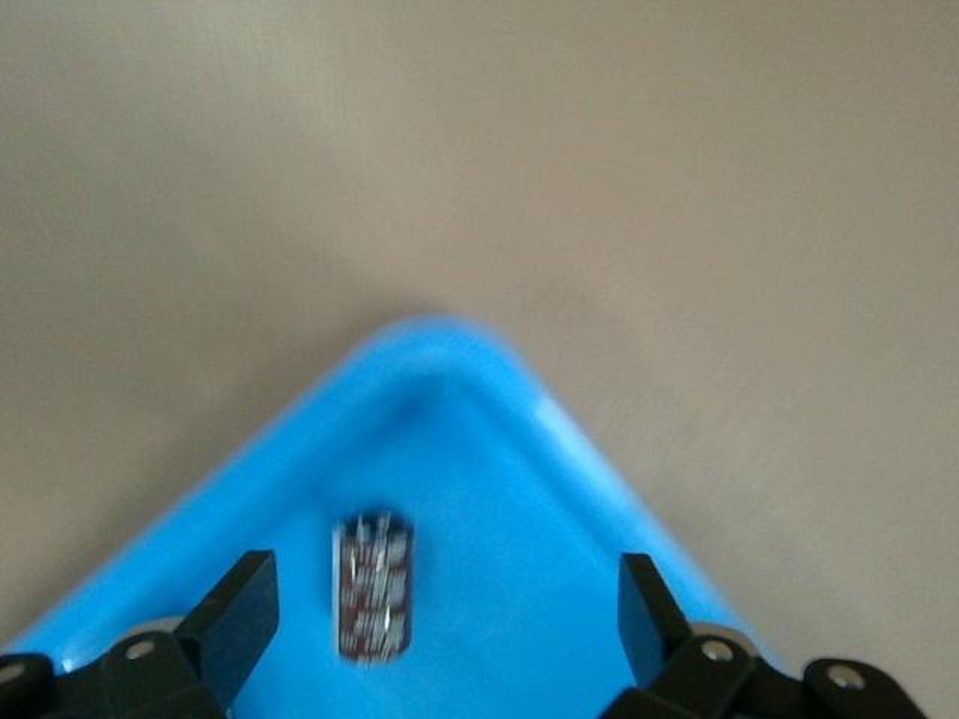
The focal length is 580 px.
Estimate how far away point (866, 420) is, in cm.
23.7
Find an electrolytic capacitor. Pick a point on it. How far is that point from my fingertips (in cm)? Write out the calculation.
Where the fingertips would meet: pixel (447, 585), depth ≈ 16.4 cm
Electrolytic capacitor: pixel (370, 584), depth ≈ 19.7 cm
Ahead = object depth − fingertip depth = 19.7 − 16.4 = 3.3 cm
Right of the fingertips ≈ -2.8 cm
Down from the fingertips ≈ 1.2 cm
Straight-line distance = √(ahead² + right² + down²) = √(3.3² + (-2.8)² + 1.2²) = 4.5 cm
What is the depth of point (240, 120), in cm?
21.2
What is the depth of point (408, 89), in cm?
21.4
